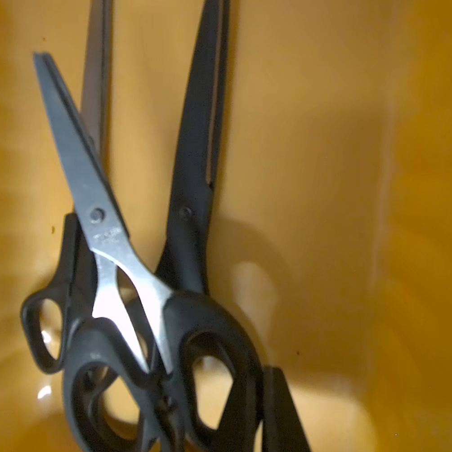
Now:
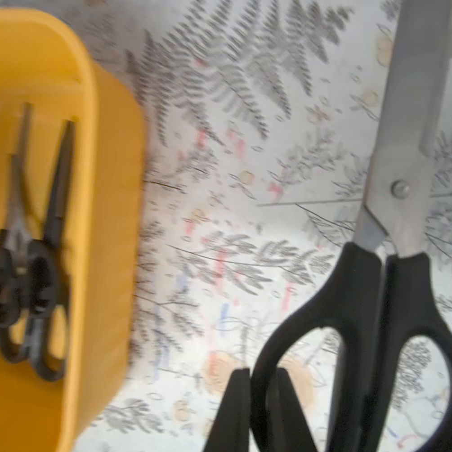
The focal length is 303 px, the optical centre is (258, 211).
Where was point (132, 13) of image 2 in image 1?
out of view
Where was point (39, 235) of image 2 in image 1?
[159, 221]
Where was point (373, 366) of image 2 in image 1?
moved
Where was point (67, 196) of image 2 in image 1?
[221, 134]
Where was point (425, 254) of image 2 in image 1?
moved
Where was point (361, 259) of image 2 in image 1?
moved
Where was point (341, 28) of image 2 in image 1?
out of view
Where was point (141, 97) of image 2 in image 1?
out of view
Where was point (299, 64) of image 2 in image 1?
out of view
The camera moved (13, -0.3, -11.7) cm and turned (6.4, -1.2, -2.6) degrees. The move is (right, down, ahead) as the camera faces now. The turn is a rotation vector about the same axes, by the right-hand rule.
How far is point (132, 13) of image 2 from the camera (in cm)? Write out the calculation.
In image 1: out of view, so can't triangulate
Estimated depth ≈ 21.6 cm
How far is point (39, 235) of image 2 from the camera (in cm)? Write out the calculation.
In image 1: (159, 221)
Lens distortion: small
Without the rotation = (159, 221) rotated by (-6.4, 1.2, 2.6) degrees = (164, 251)
Parallax in x = 164 − 39 = 125 px
Pixels from centre = 164 − 258 = -94 px
Depth = (focal length × move right − pixels from centre × move ahead) ÷ parallax = (303 × 13 − (-94) × (-11.7)) ÷ 125 = (3939 − 1099.8) ÷ 125 = 2839.2 ÷ 125 = 22.7 cm
